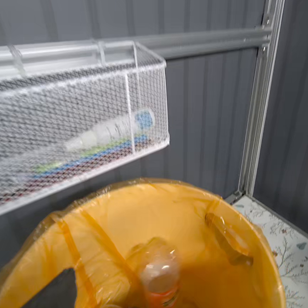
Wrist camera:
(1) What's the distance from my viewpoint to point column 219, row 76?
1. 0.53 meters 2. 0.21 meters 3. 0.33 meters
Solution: 1
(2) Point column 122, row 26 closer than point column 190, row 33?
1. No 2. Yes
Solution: 2
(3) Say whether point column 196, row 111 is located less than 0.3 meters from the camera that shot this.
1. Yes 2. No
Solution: 2
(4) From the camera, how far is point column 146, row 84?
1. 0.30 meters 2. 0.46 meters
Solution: 1
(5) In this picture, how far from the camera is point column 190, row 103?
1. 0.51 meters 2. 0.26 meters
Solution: 1
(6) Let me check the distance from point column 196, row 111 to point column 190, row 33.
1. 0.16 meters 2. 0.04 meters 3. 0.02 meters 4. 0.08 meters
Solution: 1
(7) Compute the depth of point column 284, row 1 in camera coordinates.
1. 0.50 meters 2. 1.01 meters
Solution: 1
